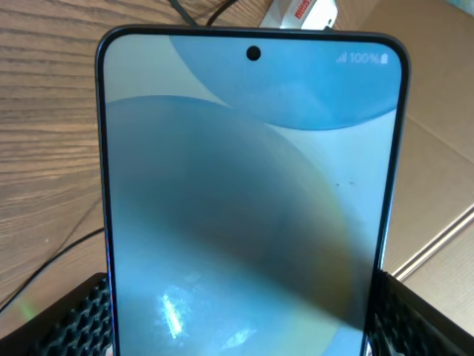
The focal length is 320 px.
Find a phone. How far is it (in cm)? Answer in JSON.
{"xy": [250, 115], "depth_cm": 7.8}
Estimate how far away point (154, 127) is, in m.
0.08
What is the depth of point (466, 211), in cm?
69.8
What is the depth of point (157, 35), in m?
0.07
